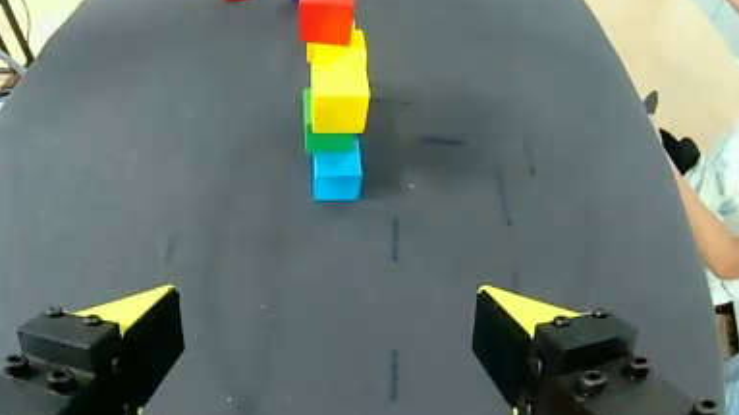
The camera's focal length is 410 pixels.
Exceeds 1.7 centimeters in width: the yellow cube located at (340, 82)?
Yes
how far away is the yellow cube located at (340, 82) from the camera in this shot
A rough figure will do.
About 22 centimeters
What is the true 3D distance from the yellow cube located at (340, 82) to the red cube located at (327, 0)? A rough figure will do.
About 5 centimeters
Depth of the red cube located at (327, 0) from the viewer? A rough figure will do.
About 22 centimeters
